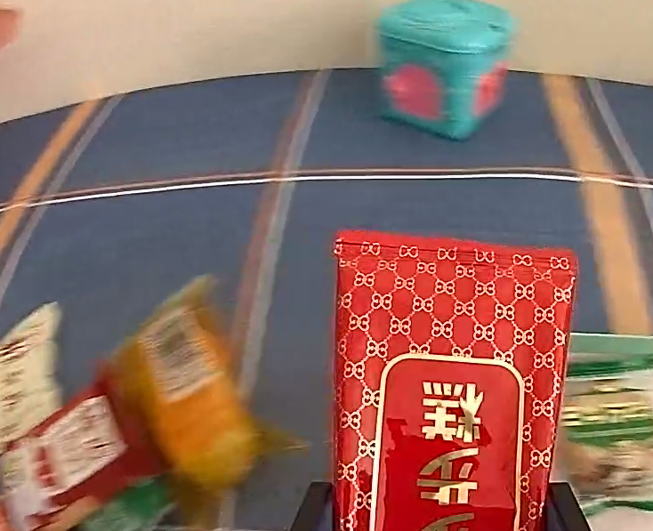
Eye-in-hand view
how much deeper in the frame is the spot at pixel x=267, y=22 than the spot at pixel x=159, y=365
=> 21.1cm
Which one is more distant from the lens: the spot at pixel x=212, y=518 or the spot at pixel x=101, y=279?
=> The spot at pixel x=101, y=279
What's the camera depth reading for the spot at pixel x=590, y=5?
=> 39.1cm
